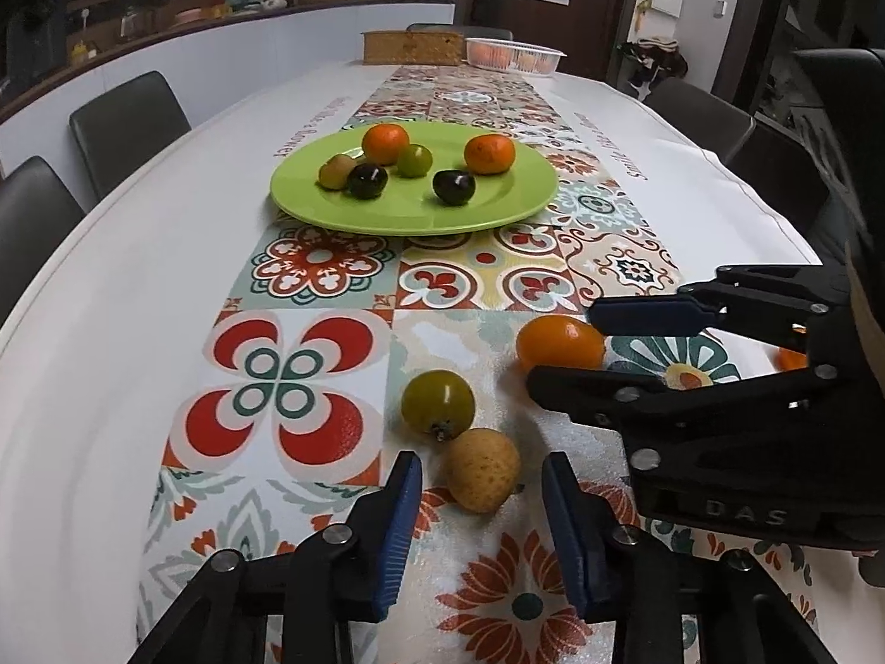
Query: Would a 65 mm gap between the fingers be wide enough for the tan round fruit at x=483, y=469? Reply YES or NO.
Result: YES
Query: Relative to the photo, should the oval orange fruit at x=559, y=343 be pushed down or up so it arrives at the wicker box at x=414, y=47?
Result: up
Query: Pretend the robot grabs the wicker box at x=414, y=47 and brings it to the oval orange fruit at x=559, y=343. Does the gripper carry it left or right in the frame?
Result: right
Query: At a 10 mm opening, is the green tomato-like fruit at x=437, y=403 too wide for the gripper fingers? Reply YES or NO.
Result: YES
Query: The wicker box at x=414, y=47 won't move. To reach it, does the tan round fruit at x=483, y=469 go up or down in the image?
Result: up
Query: To get to the wicker box at x=414, y=47, which way along the depth axis does the tan round fruit at x=483, y=469 move, closer to the camera or farther from it?
Result: farther
